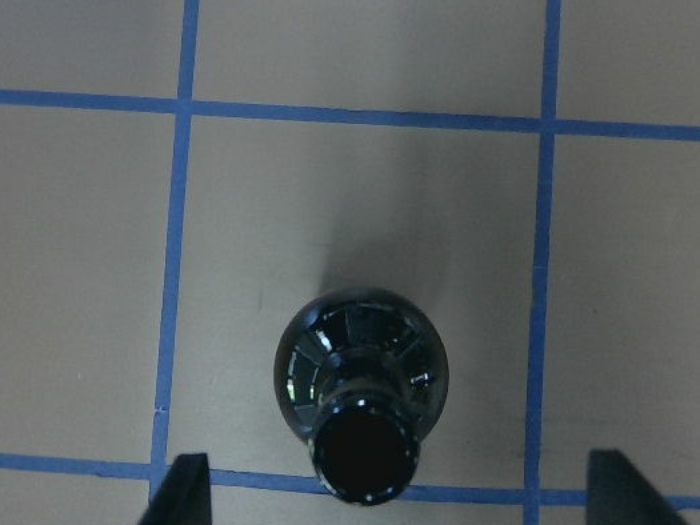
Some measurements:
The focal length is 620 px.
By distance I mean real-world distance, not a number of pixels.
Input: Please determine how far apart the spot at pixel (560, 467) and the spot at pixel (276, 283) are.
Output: 218 millimetres
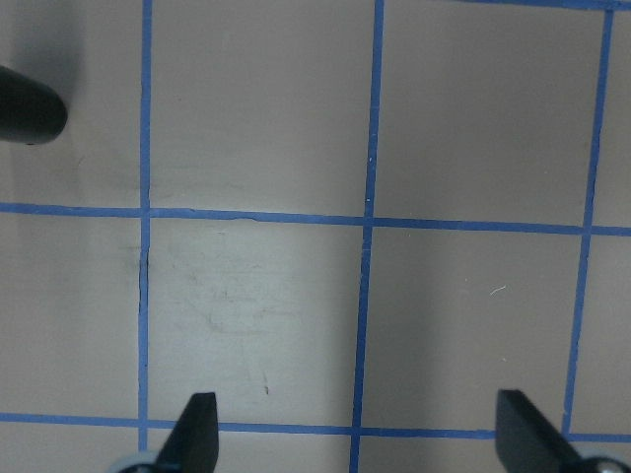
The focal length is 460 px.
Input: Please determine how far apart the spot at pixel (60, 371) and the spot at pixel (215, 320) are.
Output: 181 millimetres
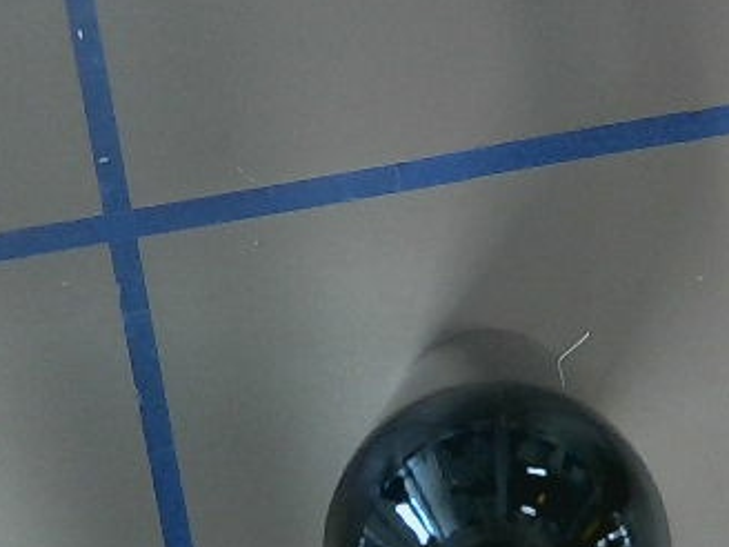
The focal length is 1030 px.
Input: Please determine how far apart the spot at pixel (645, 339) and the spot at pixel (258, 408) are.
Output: 138 millimetres
